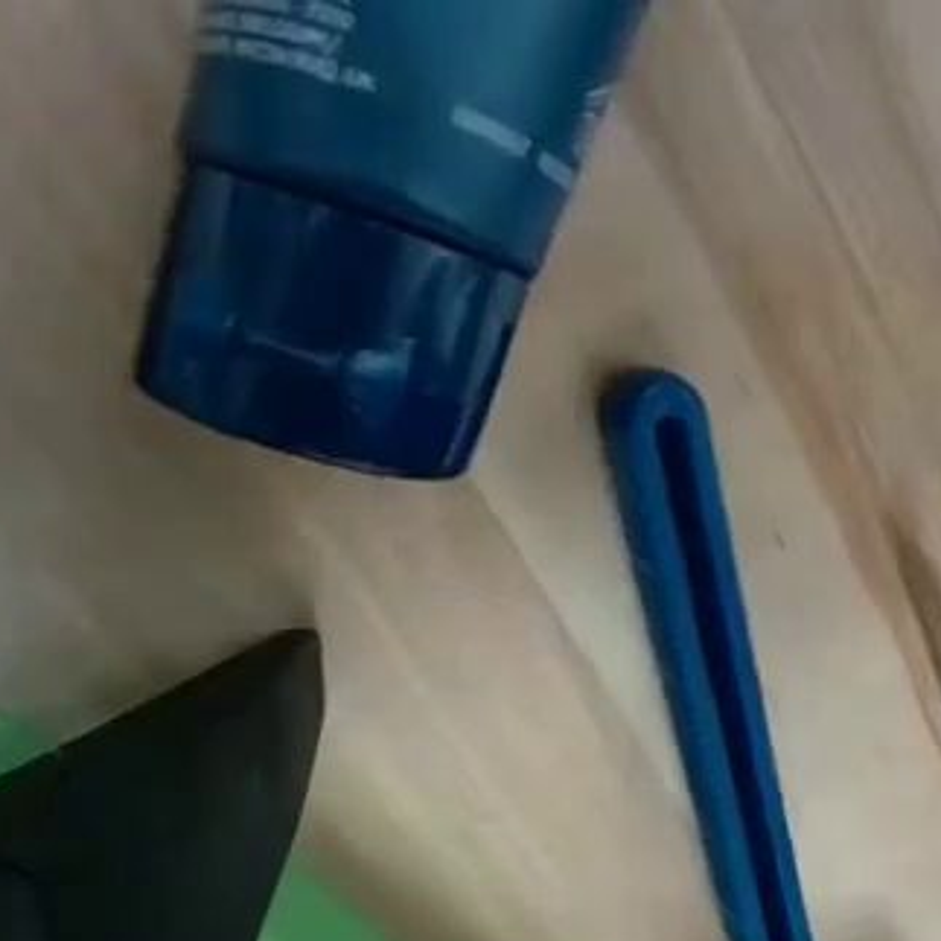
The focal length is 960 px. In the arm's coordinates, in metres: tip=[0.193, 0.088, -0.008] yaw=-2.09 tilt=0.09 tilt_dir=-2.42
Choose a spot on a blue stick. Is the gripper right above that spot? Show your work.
Blue stick: at (703, 700)
Where the gripper would land: (651, 659)
Error right in the picture ≈ 0.007 m
Error up in the picture ≈ -0.005 m
Picture right, in the arm's axes = (cos(yaw), sin(yaw)) = (cos(-2.09), sin(-2.09)) = (-0.496, -0.868)
Picture up, in the arm's axes = (-sin(yaw), cos(yaw)) = (0.868, -0.496)
Move = error right · picture right + error up · picture up = 0.007 · (-0.496, -0.868) + (-0.005) · (0.868, -0.496) = (-0.008, -0.004) m
Target = tip + move = (0.193, 0.088) + (-0.008, -0.004) = (0.185, 0.084) m
Length of the move = √((-0.008)² + (-0.004)²) = 0.009 m
Lined up (within 0.02 m)? 0.009 < 0.02, so yes
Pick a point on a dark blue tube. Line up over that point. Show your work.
Dark blue tube: at (380, 202)
Where the gripper would land: (651, 659)
Error right in the picture ≈ -0.026 m
Error up in the picture ≈ 0.053 m
Picture right, in the arm's axes = (cos(yaw), sin(yaw)) = (cos(-2.09), sin(-2.09)) = (-0.496, -0.868)
Picture up, in the arm's axes = (-sin(yaw), cos(yaw)) = (0.868, -0.496)
Move = error right · picture right + error up · picture up = -0.026 · (-0.496, -0.868) + 0.053 · (0.868, -0.496) = (0.059, -0.004) m
Target = tip + move = (0.193, 0.088) + (0.059, -0.004) = (0.252, 0.084) m
Length of the move = √(0.059² + (-0.004)²) = 0.059 m
Already lined up (within 0.02 m)? 0.059 ≥ 0.02, so no
